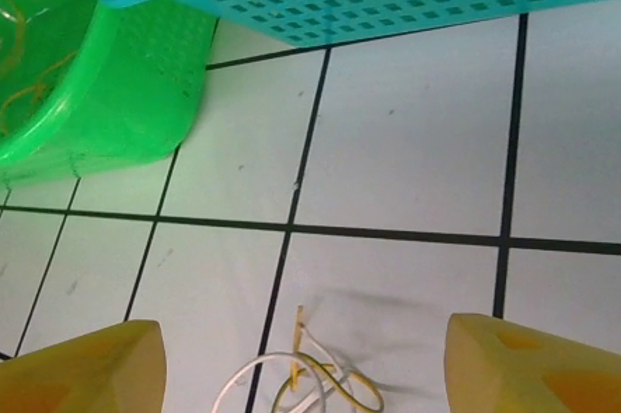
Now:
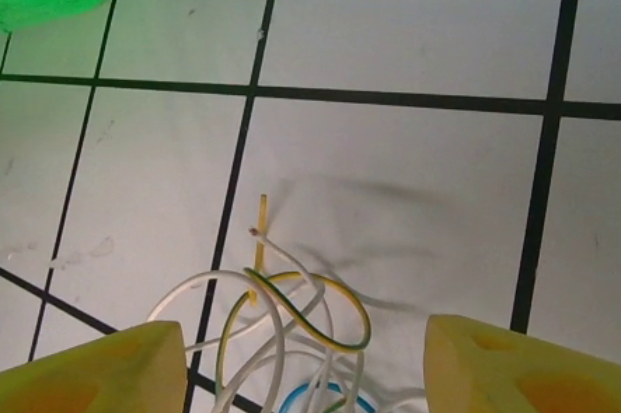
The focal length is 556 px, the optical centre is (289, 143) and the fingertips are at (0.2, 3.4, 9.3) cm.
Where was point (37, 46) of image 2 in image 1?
[104, 189]
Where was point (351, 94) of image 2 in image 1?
[364, 231]
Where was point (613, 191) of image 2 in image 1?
[547, 299]
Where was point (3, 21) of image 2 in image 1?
[75, 168]
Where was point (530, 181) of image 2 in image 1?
[492, 293]
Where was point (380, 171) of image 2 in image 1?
[387, 287]
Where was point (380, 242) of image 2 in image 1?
[389, 341]
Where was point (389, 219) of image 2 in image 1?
[394, 323]
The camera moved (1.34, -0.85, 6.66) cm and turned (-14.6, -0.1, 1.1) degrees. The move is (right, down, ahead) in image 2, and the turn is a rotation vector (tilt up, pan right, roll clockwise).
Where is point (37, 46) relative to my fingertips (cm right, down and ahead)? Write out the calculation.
Match in image 1: (104, 189)
Lens distortion: small
Without the rotation = (104, 189) rotated by (14.6, 0.1, -1.1) degrees = (103, 50)
Shift in x = 103 − 37 = 66 px
Pixels from centre = 103 − 289 = -186 px
Depth = (focal length × move right − pixels from centre × move ahead) / shift = (556 × 1.34 − (-186) × 6.66) / 66 = (745.04 − (-1238.76)) / 66 = 1983.8 / 66 = 30.1 cm
Right of the camera ≈ -13.8 cm
Down from the camera ≈ -5.2 cm
From the fingertips = (right, down, depth) − fingertips = (-13.8, -5.2, 30.1) − (0.2, 3.4, 9.3) = (-14.0, -8.6, 20.8) cm
Between the fingers? no
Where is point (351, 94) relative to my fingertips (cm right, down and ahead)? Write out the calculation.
Match in image 1: (364, 231)
Lens distortion: small
Without the rotation = (364, 231) rotated by (14.6, 0.1, -1.1) degrees = (365, 87)
Shift in x = 365 − 351 = 14 px
Pixels from centre = 365 − 289 = 76 px
Depth = (focal length × move right − pixels from centre × move ahead) / shift = (556 × 1.34 − 76 × 6.66) / 14 = (745.04 − 506.16) / 14 = 238.88 / 14 = 17.1 cm
Right of the camera = (x − centre x) × depth / focal length = (351 − 289) × 17.1 / 556 = 1.9 cm
Down from the camera = (y − centre y) × depth / focal length = (94 − 143) × 17.1 / 556 = -1.5 cm
From the fingertips = (right, down, depth) − fingertips = (1.9, -1.5, 17.1) − (0.2, 3.4, 9.3) = (1.7, -4.9, 7.8) cm
Between the fingers? no
